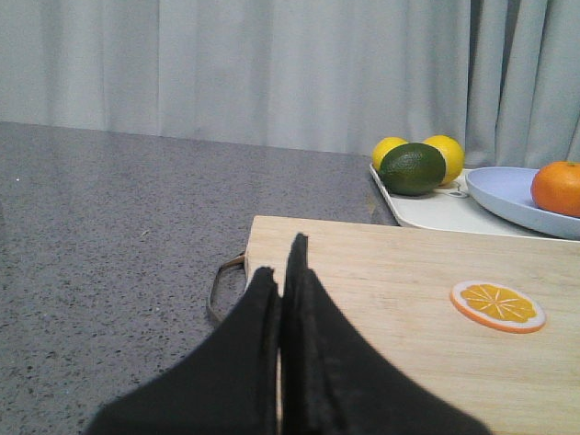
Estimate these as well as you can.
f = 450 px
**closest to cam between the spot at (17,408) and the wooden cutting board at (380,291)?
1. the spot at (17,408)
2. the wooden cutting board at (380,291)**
1. the spot at (17,408)

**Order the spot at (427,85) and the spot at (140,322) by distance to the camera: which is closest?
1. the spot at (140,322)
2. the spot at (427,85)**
1. the spot at (140,322)

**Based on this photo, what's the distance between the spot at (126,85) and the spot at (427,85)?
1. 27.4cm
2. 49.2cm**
2. 49.2cm

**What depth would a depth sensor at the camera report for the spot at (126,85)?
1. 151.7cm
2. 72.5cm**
2. 72.5cm

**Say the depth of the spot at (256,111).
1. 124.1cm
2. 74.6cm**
2. 74.6cm

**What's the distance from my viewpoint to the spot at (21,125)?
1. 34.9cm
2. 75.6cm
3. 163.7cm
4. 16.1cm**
2. 75.6cm

